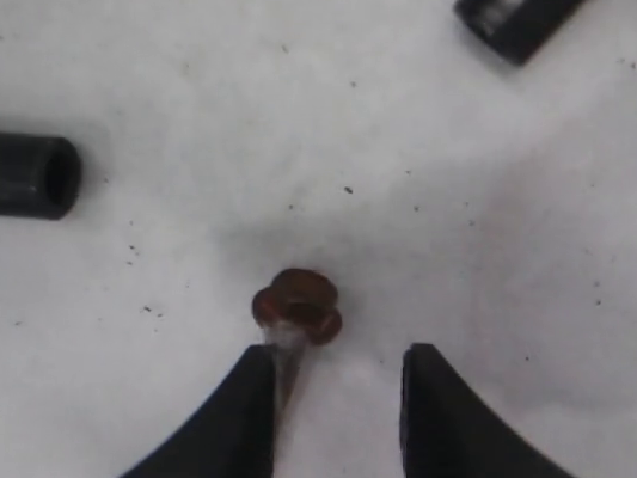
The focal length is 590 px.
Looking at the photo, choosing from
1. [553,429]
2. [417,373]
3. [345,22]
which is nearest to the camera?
[417,373]

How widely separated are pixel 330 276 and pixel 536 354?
0.178 ft

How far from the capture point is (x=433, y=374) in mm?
101

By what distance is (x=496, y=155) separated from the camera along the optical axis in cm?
12.8

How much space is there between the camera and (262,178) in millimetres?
139

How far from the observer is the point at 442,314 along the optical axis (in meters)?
0.14

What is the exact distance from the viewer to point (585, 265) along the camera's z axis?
0.13 meters

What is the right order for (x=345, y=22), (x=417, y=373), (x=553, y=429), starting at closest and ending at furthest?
1. (x=417, y=373)
2. (x=345, y=22)
3. (x=553, y=429)

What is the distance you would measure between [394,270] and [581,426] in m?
0.06

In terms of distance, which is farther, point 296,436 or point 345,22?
point 296,436

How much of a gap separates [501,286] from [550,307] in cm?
1.3

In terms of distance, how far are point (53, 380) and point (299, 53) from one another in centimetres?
11.4

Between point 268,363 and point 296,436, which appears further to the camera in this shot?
point 296,436

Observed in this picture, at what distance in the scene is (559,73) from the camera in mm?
121

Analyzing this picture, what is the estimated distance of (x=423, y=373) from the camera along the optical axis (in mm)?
102

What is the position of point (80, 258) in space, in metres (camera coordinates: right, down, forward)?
(-0.062, 0.005, 0.154)

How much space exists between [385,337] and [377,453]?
3.6 cm

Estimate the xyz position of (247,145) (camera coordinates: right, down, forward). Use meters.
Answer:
(-0.017, -0.022, 0.137)

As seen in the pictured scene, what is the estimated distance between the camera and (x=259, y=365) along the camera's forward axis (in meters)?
0.10

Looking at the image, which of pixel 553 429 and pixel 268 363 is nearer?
pixel 268 363

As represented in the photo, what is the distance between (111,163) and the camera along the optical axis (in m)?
0.14

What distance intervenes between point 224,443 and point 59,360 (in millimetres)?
105

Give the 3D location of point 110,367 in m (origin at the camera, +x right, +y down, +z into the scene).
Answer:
(-0.057, 0.035, 0.164)
